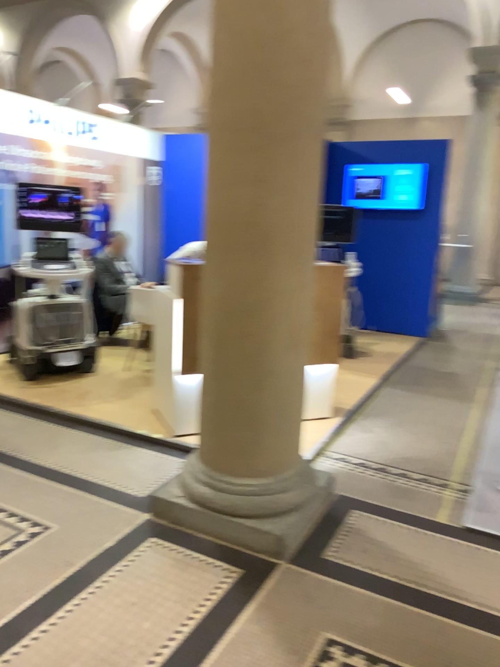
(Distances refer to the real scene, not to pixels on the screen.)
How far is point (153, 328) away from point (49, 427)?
4.33ft

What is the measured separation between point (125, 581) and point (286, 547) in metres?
0.70

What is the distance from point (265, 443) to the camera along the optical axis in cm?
254

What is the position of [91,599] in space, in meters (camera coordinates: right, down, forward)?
(-0.60, 1.04, 2.11)

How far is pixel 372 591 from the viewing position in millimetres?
2221

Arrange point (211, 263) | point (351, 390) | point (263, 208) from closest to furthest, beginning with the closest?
point (263, 208) < point (211, 263) < point (351, 390)

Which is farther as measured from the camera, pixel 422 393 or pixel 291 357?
pixel 422 393

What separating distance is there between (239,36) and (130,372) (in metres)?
3.19

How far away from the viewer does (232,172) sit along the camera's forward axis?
235 centimetres

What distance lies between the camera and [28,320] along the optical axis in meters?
4.66

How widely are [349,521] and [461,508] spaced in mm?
651

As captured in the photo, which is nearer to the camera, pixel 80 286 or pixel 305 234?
pixel 305 234

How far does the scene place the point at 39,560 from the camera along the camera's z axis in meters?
2.32

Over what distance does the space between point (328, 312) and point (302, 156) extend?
1592 millimetres

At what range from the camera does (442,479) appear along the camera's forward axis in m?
3.25

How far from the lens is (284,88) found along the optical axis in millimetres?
2240

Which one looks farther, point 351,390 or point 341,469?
point 351,390

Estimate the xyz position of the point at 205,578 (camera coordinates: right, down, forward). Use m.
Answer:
(-0.18, 1.03, 2.26)

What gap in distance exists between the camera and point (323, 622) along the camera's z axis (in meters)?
2.04

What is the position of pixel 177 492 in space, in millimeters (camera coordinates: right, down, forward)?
(-354, 819, 2723)

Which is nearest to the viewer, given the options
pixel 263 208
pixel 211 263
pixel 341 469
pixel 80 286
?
pixel 263 208

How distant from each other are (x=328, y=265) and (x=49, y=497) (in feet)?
7.18

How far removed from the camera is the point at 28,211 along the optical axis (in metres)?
4.48
